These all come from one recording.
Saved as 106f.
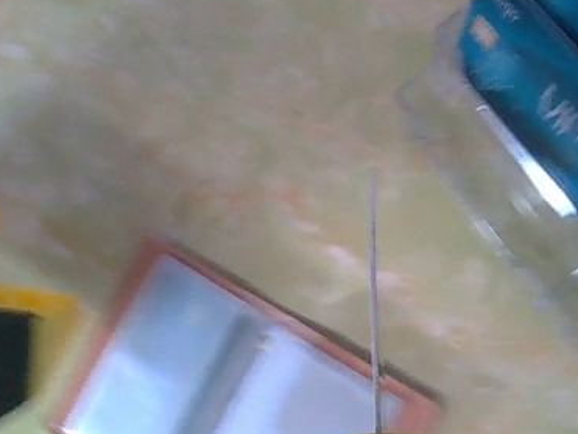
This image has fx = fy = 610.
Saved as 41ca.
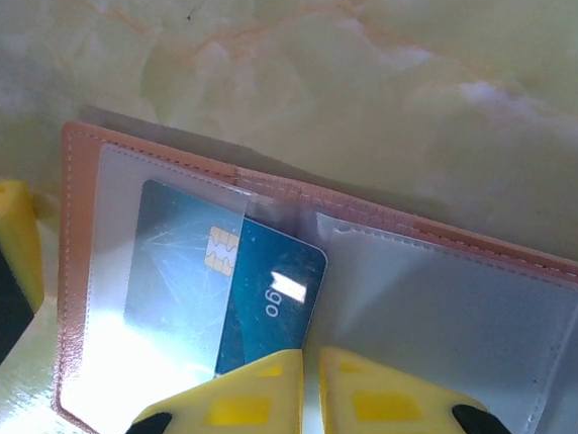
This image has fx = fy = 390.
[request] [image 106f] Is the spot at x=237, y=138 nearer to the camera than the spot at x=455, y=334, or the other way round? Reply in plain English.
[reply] The spot at x=455, y=334 is closest.
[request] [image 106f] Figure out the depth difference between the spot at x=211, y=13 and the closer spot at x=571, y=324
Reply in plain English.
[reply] That's about 9.5 cm.
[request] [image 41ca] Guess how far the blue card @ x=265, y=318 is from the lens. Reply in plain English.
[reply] Roughly 10.4 cm from the viewpoint.
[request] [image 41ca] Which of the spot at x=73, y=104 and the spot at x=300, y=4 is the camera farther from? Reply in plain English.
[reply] The spot at x=73, y=104 lies farther out.
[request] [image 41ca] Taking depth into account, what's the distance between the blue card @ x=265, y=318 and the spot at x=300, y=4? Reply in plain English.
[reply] They're about 7.8 cm apart.
